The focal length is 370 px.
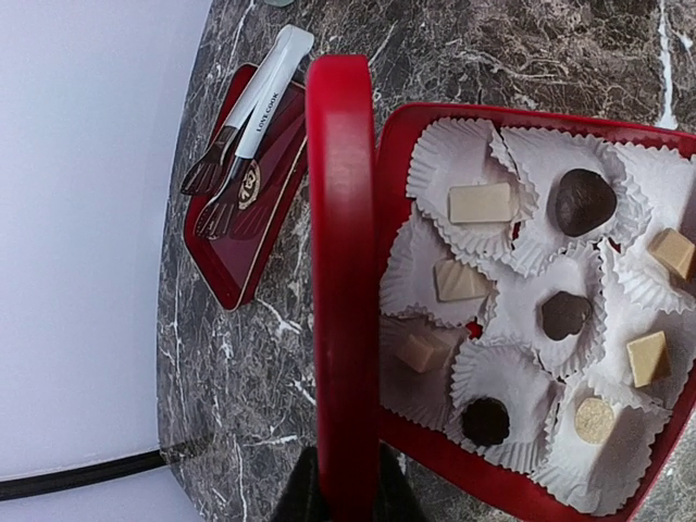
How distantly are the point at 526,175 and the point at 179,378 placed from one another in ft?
1.819

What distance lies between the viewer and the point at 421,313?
0.727 feet

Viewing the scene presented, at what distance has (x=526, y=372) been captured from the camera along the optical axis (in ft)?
0.608

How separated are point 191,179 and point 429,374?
1.087ft

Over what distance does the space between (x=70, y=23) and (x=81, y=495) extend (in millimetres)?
852

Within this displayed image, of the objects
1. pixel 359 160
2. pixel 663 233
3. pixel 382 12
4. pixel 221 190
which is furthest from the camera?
pixel 221 190

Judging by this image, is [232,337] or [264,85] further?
[232,337]

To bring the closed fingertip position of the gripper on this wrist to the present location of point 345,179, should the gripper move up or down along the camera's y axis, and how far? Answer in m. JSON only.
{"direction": "up", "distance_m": 0.068}

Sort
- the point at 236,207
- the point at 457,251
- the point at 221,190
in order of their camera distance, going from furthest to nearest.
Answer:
the point at 236,207 > the point at 221,190 > the point at 457,251

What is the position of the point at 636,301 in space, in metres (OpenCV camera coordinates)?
(0.143, 0.019, 0.139)

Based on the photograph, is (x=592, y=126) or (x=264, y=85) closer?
(x=592, y=126)

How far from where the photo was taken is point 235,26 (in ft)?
1.362

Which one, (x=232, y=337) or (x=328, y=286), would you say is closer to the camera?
(x=328, y=286)

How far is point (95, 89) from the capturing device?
1.424 feet

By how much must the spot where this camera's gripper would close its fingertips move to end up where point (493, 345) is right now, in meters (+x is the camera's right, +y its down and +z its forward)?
(0.085, -0.007, 0.103)

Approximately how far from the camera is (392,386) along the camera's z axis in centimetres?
22.3

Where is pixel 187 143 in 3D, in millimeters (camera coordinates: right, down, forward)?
(-222, -175, 499)

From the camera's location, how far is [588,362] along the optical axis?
0.153m

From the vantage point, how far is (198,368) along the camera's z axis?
0.484 m

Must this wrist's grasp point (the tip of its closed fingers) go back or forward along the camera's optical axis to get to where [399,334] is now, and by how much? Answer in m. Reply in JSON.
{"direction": "forward", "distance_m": 0.128}

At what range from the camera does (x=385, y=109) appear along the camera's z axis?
25.9 centimetres

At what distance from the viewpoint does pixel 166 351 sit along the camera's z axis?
0.569 m

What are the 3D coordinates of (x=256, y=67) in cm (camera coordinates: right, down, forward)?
(-8.7, -20.6, 35.3)

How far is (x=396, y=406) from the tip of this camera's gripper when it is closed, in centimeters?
13.7

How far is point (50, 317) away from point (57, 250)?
0.114 metres

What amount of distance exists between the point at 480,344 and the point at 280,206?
0.211 meters

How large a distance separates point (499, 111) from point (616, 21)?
0.101 meters
